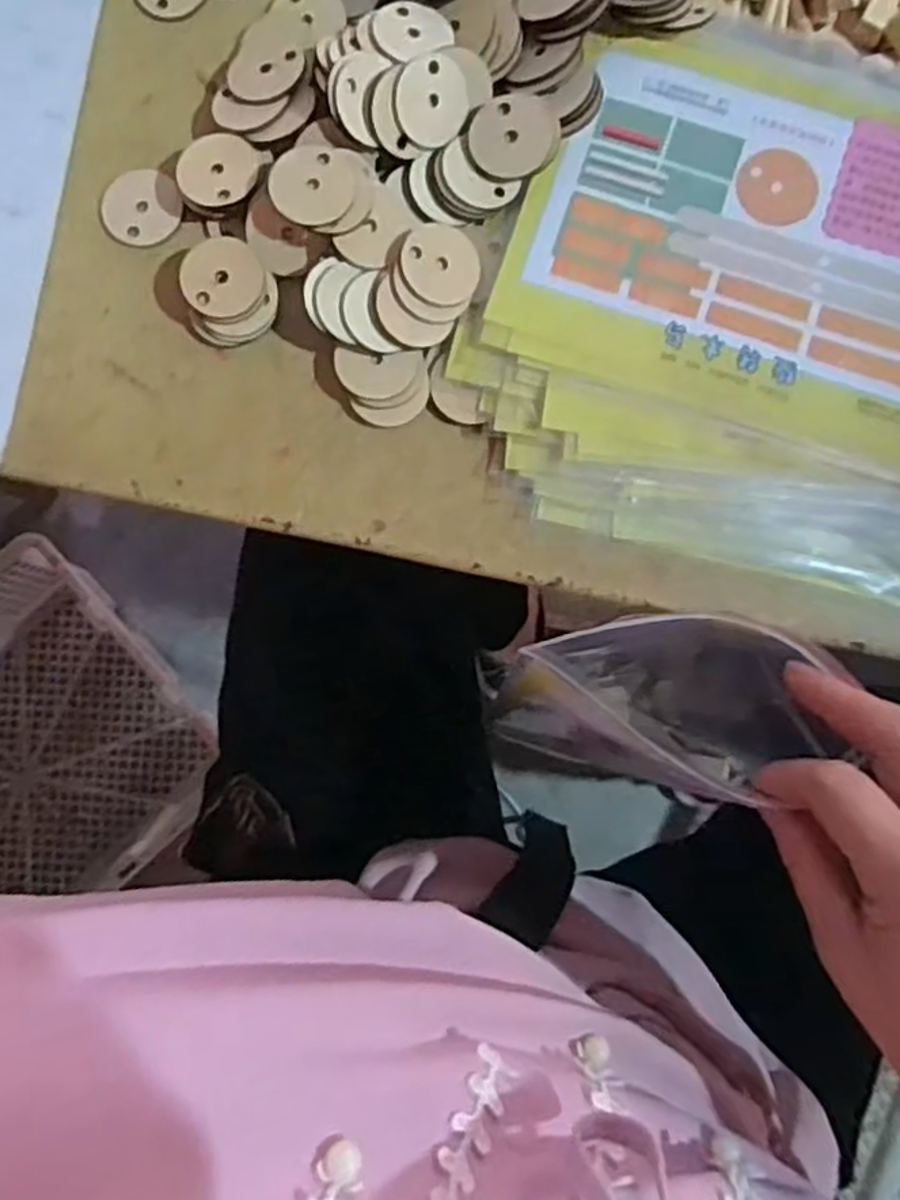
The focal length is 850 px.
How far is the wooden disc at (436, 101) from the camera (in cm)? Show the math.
Endpoints: (432, 53), (432, 151)
Real span ≈ 4.0 cm
Span in pixels = 151 - 53 = 98 px
Distance from the camera = focal length × real span / span in pixels = 850 × 4.0 / 98 = 34.7 cm
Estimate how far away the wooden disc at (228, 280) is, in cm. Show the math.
Endpoints: (177, 280), (267, 280)
Real span ≈ 3.7 cm
Span in pixels = 267 - 177 = 90 px
Distance from the camera = focal length × real span / span in pixels = 850 × 3.7 / 90 = 34.9 cm
